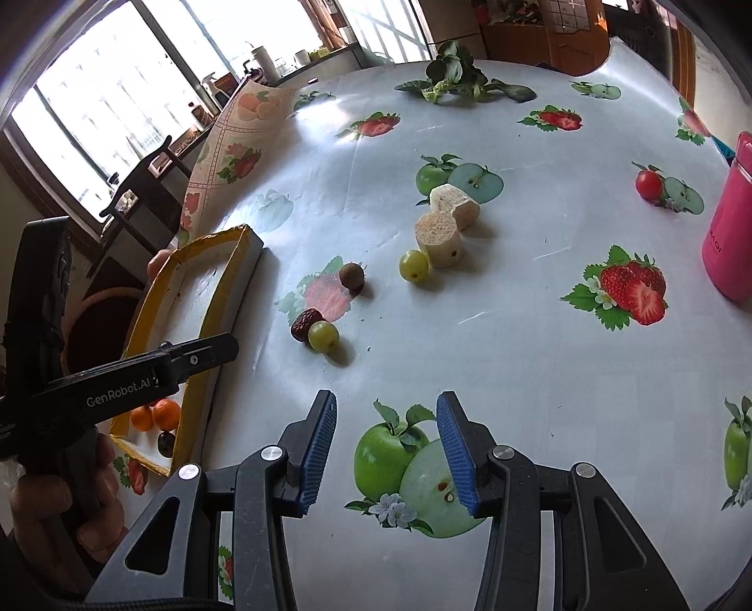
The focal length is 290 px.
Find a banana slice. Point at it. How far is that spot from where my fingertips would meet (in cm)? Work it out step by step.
Where the fingertips would meet: pixel (386, 403), depth ≈ 12.9 cm
Banana slice: pixel (437, 234), depth ≈ 21.2 cm
Ahead = object depth - fingertip depth = 21.2 - 12.9 = 8.3 cm
Right of the fingertips ≈ 4.0 cm
Down from the fingertips ≈ -10.5 cm
Total distance = √(ahead² + right² + down²) = √(8.3² + 4.0² + (-10.5)²) = 14.0 cm
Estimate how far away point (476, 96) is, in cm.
30.6
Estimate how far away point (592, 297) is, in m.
0.164
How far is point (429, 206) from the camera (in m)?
0.267
